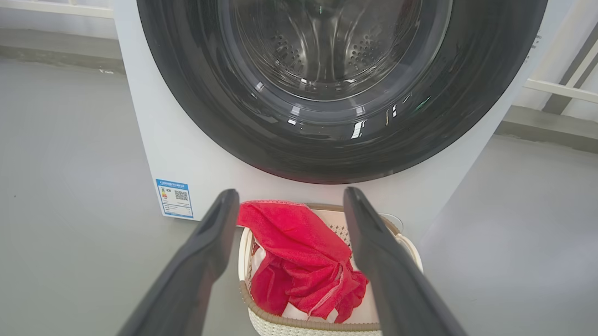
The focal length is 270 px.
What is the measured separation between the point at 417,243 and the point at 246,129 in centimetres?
46.6

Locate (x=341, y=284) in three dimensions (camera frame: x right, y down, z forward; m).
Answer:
(0.062, 0.170, 0.403)

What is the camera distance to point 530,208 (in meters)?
0.867

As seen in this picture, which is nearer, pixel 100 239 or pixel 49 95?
pixel 100 239

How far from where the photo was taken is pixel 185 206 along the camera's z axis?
23.51 inches

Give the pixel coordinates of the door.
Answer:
[185,70]

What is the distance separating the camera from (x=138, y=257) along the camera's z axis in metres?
0.562

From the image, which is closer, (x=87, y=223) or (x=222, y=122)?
(x=222, y=122)

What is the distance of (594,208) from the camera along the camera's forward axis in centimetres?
91.3

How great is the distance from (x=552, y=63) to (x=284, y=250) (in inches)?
61.06

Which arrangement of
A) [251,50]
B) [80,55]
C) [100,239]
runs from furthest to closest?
[80,55]
[100,239]
[251,50]

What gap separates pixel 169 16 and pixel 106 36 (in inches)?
46.25

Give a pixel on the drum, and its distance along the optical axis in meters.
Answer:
[324,53], 0.416 meters

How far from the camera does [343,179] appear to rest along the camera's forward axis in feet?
1.523

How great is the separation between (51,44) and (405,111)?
149.6cm

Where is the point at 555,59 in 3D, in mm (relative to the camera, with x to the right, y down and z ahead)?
(1193, -503, 1202)

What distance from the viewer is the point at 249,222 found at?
0.478m

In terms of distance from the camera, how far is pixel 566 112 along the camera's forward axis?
4.661 feet

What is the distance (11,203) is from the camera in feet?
2.001
